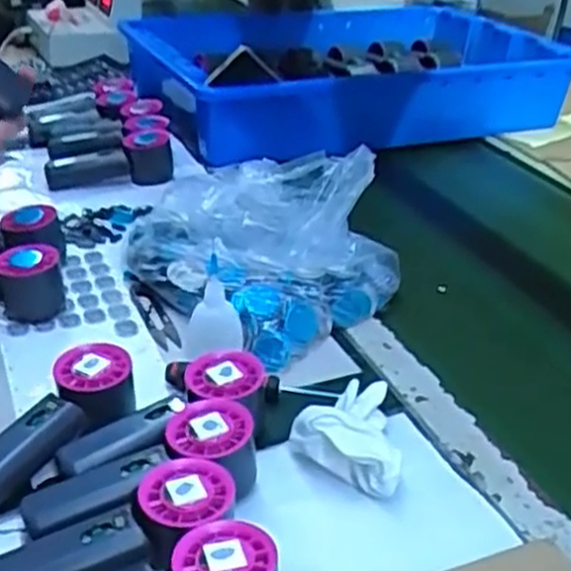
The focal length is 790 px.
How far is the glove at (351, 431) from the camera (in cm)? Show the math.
Endpoints: (378, 381), (378, 499)
Physical span ≈ 8.5 cm
Span in pixels = 499 - 381 = 118 px
Distance from the camera = focal length × physical span / span in pixels = 790 × 8.5 / 118 = 56.9 cm
